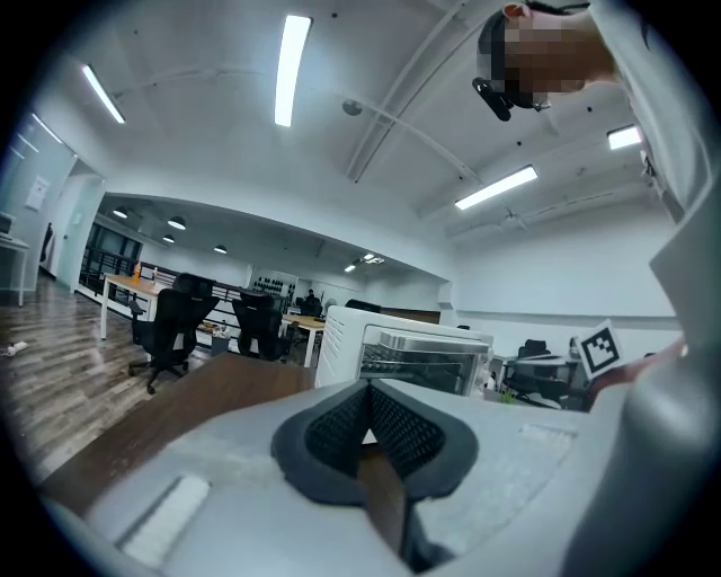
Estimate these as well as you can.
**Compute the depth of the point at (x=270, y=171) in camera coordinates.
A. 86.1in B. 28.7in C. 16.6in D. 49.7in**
A

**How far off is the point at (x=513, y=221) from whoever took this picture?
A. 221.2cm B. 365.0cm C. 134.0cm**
A

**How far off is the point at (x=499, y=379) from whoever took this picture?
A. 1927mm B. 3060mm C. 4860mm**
A

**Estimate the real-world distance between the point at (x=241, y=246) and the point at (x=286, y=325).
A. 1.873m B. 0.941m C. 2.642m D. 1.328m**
C

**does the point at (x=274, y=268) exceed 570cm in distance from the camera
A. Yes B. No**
B

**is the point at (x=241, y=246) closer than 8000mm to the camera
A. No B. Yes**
B

